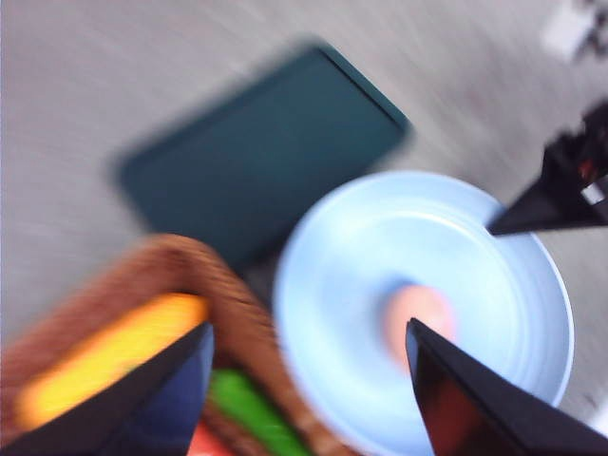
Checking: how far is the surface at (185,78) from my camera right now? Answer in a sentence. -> Its depth is about 48.2cm.
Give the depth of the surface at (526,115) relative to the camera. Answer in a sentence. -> I'd say 46.0cm.
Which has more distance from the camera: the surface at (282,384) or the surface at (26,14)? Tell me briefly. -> Looks like the surface at (26,14).
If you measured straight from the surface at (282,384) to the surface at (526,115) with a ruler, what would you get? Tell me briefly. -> ~37.0cm
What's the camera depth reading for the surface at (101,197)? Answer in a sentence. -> I'd say 42.2cm.
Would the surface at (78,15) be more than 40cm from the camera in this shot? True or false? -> true
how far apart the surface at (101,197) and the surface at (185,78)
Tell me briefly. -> Around 16.2cm, point to point.
